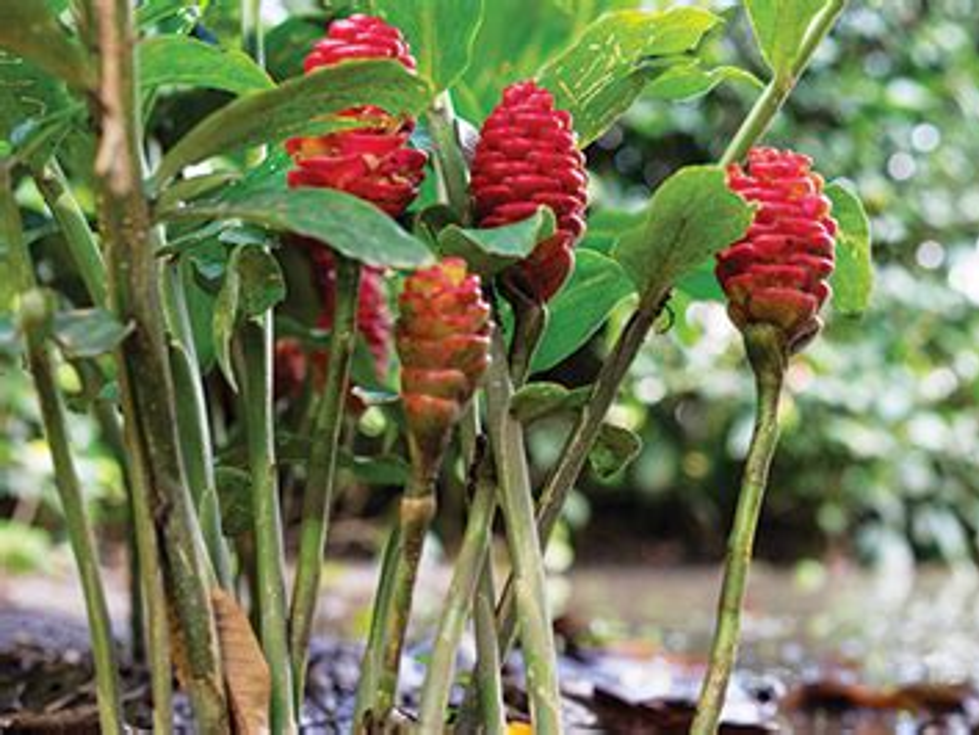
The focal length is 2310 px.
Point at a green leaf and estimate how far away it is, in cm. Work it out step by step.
Position in the image: (297, 109)
Edge pixels: (164, 156), (418, 78)
Size in the image = sqrt((418 - 164)^2 + (156 - 78)^2) = 266 px
True size ≈ 10.6 cm
Distance = focal length * true size / size in the image = 2310 * 10.6 / 266 = 92.1 cm
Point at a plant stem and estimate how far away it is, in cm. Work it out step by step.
Position in the image: (324, 471)
Edge pixels: (297, 703), (352, 261)
Size in the image = sqrt((352 - 297)^2 + (703 - 261)^2) = 445 px
True size ≈ 19.8 cm
Distance = focal length * true size / size in the image = 2310 * 19.8 / 445 = 102.8 cm
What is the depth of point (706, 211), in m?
0.989
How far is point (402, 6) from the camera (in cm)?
104.9
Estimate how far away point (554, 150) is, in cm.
98.1
